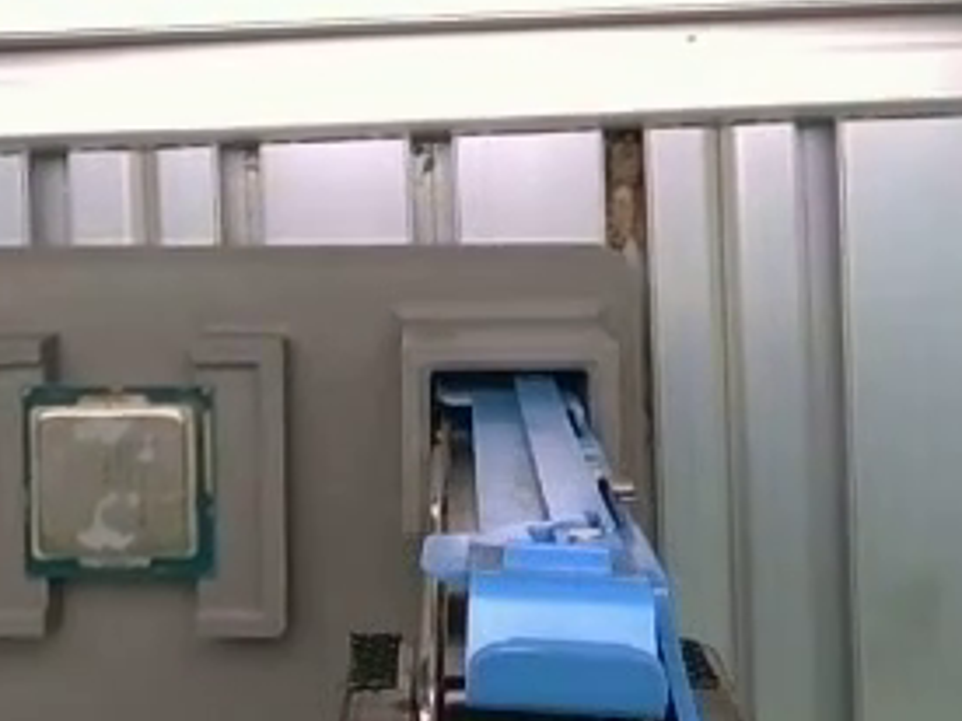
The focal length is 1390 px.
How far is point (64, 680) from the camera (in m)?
0.280
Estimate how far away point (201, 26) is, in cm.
28.7
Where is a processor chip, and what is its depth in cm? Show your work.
Location: (113, 456)
Endpoints: (29, 483), (208, 483)
Apparent span = 208 − 29 = 179 px
Physical span ≈ 3.5 cm
Distance = focal length × physical span / apparent span = 1390 × 3.5 / 179 = 27.2 cm
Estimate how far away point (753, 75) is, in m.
0.288
